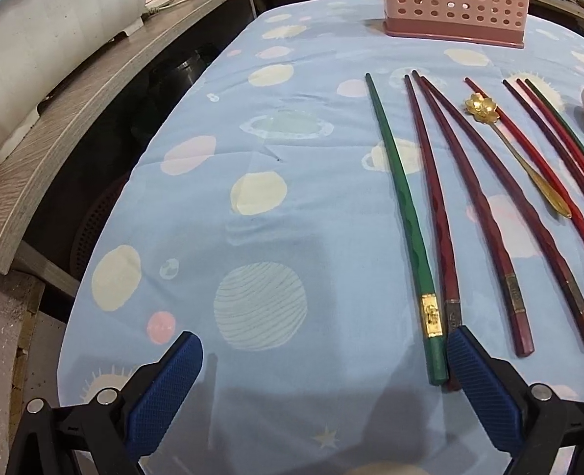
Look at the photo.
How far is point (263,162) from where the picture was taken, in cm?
I'd say 19.6 centimeters.
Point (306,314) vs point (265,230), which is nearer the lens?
point (306,314)
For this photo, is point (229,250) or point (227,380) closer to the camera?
Pretty sure it's point (227,380).
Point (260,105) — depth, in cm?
Point (260,105) sits about 23.8 centimeters away.
